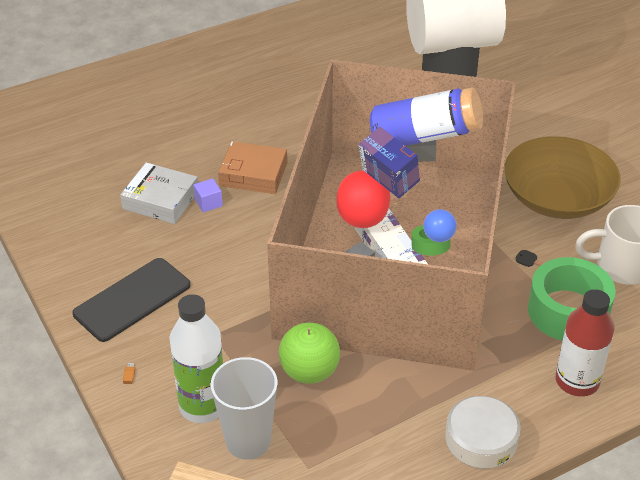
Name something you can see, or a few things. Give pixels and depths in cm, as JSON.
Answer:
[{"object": "ball", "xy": [440, 225], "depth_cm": 149.8}, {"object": "block", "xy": [208, 195], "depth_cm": 165.2}]

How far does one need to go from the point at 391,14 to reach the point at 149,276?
734 millimetres

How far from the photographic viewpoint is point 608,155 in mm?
1686

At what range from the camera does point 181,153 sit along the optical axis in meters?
1.764

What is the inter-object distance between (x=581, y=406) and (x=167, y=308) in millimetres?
542

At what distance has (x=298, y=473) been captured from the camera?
1.350 metres

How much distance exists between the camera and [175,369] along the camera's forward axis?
1353mm

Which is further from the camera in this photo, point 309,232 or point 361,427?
point 309,232

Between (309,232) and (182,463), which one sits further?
(309,232)

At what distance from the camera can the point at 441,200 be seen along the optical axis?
1683mm

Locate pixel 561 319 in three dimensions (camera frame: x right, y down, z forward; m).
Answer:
(0.303, 0.100, 1.470)

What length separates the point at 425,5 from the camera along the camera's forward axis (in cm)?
164.7

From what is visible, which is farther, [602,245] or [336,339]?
[602,245]

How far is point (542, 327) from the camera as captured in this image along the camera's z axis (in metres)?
1.500

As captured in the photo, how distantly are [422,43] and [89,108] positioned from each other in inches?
21.29

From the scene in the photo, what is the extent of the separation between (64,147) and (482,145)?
62.8cm

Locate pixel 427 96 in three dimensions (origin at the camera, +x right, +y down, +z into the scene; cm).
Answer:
(14.2, -18.9, 154.2)

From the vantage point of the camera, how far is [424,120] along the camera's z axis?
1.529 meters
